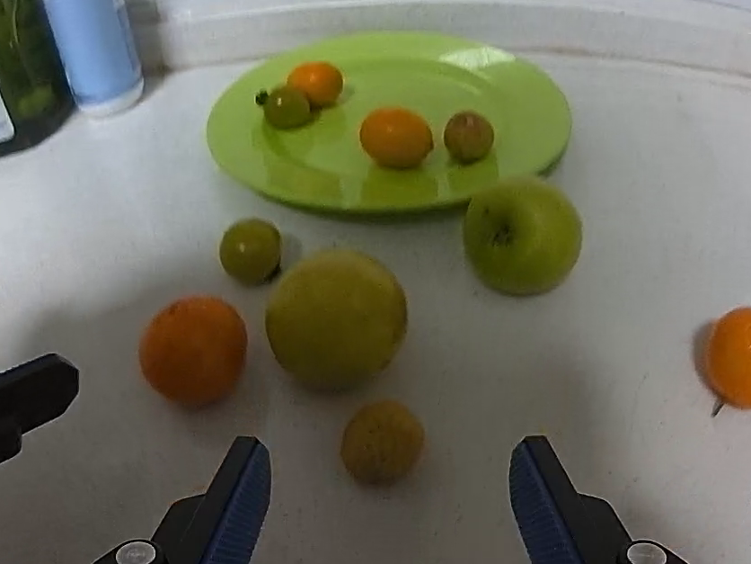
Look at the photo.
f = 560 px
Q: Were the white-and-blue pump bottle at x=90, y=31 swapped with the small brownish-yellow fruit at x=382, y=441, would the white-and-blue pump bottle at x=90, y=31 move toward the right side of the frame?
A: Yes
Q: If depth is the z coordinate along the optical axis, pointing away from the lens, is the depth of the white-and-blue pump bottle at x=90, y=31 higher than that of the small brownish-yellow fruit at x=382, y=441?
A: Yes
Q: Suppose the picture is mirrored top-to-bottom. Is the small brownish-yellow fruit at x=382, y=441 then to the left or right of the white-and-blue pump bottle at x=90, y=31?
A: Right
Q: Splitting the image down the middle and listing items per half, on which half's list, right or left, does the flat lime-green plastic plate at x=498, y=85 not appear?
A: Left
